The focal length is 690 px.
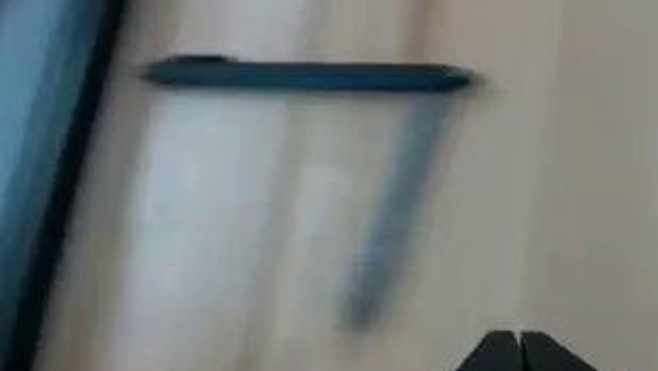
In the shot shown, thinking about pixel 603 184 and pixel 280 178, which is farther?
pixel 280 178

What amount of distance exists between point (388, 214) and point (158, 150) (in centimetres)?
10.6

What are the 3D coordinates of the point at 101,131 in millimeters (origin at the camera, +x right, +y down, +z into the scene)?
(-93, -22, 315)

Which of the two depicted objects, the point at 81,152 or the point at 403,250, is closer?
the point at 403,250

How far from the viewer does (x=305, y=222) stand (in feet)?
0.844

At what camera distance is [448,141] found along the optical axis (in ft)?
0.793

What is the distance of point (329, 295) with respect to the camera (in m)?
0.244

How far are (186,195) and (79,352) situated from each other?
0.073 m

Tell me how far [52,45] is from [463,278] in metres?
0.223

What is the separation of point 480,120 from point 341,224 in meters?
0.061

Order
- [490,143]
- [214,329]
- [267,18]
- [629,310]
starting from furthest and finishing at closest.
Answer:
[267,18]
[214,329]
[490,143]
[629,310]

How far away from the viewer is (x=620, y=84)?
0.220 meters

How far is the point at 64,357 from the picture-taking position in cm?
28.6

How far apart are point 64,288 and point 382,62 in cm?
15.5

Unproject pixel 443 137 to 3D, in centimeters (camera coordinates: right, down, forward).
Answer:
(4.1, -1.7, 24.3)

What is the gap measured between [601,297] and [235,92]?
6.48 inches

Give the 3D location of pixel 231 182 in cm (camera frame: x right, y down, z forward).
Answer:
(-3.6, -0.1, 27.8)

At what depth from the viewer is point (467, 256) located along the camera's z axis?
22.5 cm

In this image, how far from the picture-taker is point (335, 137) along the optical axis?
0.263 meters

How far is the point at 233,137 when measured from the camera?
28.4 cm

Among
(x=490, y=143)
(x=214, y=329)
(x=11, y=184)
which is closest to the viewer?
(x=490, y=143)

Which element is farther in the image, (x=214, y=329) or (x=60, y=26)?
(x=60, y=26)

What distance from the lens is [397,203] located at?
0.243 m
